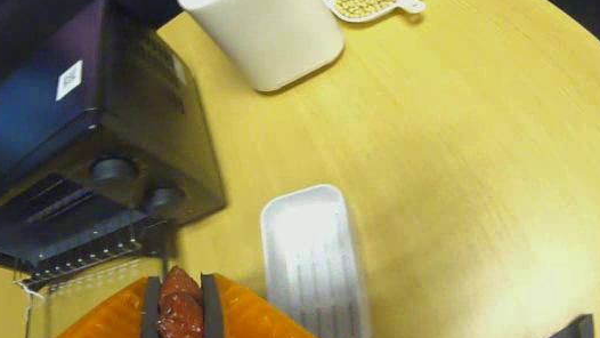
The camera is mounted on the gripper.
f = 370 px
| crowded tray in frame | N. |
| camera-to-white rectangular tray distance | 29.6 cm. |
| black toaster oven position in the image | <82, 142> |
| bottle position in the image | Not in the image. |
